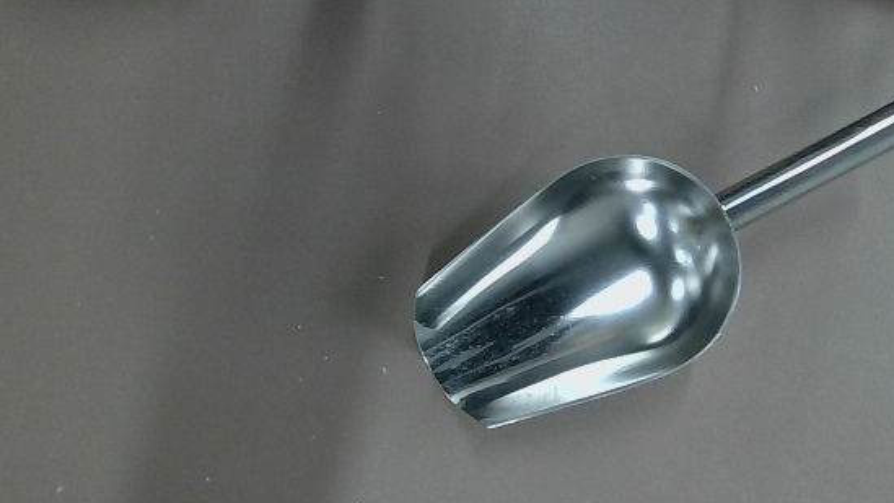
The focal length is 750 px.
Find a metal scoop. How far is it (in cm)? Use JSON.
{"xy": [606, 280], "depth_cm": 34.2}
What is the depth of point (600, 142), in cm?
36.4
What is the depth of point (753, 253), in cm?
36.6
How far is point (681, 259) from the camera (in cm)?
33.9
